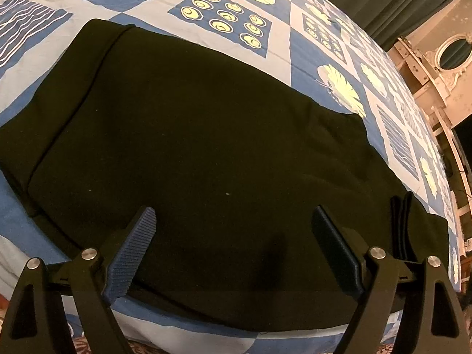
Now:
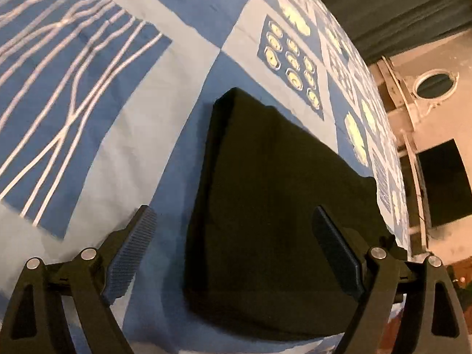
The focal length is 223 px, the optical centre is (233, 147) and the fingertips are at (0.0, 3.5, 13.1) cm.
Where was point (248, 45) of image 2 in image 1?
[159, 7]
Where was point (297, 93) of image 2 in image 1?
[220, 34]
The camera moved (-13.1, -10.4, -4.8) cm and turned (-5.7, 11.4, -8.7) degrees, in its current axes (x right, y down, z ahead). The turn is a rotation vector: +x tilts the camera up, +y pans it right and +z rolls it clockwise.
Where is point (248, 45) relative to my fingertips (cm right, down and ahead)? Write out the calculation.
Same point in image 1: (159, 7)
Lens distortion: too large to triangulate
Depth ~ 25.1 cm
Right of the camera ~ 1.9 cm
Down from the camera ~ -12.5 cm
From the fingertips = (right, down, depth) - fingertips = (1.9, -12.5, 25.1) - (0.0, 3.5, 13.1) = (1.9, -16.0, 12.0) cm
Would closing now pinch that exact spot? no
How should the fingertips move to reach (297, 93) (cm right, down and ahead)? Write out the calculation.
Same point in image 1: (220, 34)
Lens distortion: large, but it mostly cancels out here
Corrected for the turn = (220, 34) rotated by (5.7, -11.4, 8.7) degrees = (193, -3)
Parallax in x = 193 - 297 = -104 px
Pixels from centre = 193 - 233 = -40 px
Depth = (focal length * move right - pixels from centre * move ahead) / parallax = (223 * (-13.1) - (-40) * (-4.8)) / (-104) = (-2921.3 - 192) / (-104) = -3113.3 / (-104) = 29.9 cm
Right of the camera ~ 9.0 cm
Down from the camera ~ -7.8 cm
From the fingertips = (right, down, depth) - fingertips = (9.0, -7.8, 29.9) - (0.0, 3.5, 13.1) = (9.0, -11.3, 16.8) cm
Would closing now pinch that exact spot? no
